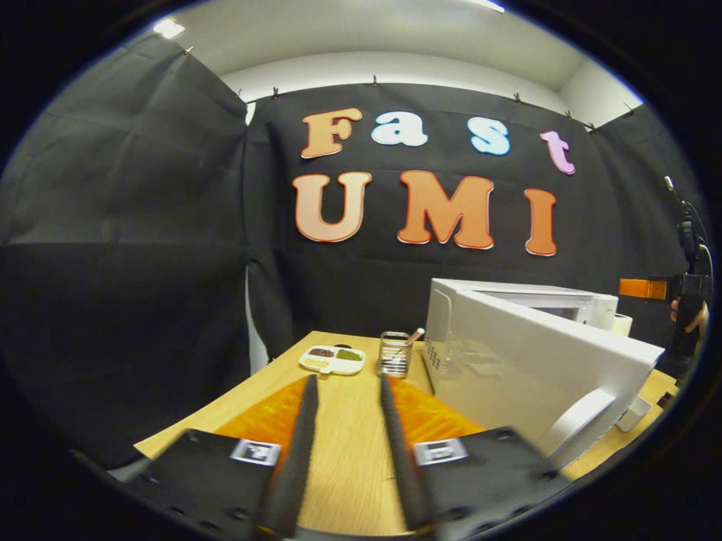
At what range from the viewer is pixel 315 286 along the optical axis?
0.942 meters

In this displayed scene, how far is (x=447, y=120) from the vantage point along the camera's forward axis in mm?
826

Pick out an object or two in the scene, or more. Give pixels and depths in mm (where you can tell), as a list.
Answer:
- glass jar (395, 355)
- small divided plate (333, 359): 568 mm
- door (542, 365)

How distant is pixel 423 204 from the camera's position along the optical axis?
0.854 meters

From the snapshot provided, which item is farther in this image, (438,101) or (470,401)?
(438,101)

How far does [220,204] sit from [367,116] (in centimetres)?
75.4

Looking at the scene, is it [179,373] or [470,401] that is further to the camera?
[179,373]

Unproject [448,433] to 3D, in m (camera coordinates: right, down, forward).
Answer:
(0.038, 0.076, 0.076)

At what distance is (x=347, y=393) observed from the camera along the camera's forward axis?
43.0cm

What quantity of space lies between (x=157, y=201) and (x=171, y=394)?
26.00 inches

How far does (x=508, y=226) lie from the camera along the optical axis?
82.0 cm

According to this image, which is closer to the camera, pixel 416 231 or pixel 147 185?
pixel 147 185

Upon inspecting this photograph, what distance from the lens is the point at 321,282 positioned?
93.5 centimetres

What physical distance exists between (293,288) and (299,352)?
1.387 ft

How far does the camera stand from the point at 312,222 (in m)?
0.913

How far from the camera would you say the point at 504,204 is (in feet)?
2.666

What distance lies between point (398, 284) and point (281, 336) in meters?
0.567

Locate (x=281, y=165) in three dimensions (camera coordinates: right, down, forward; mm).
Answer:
(-338, -522, 937)
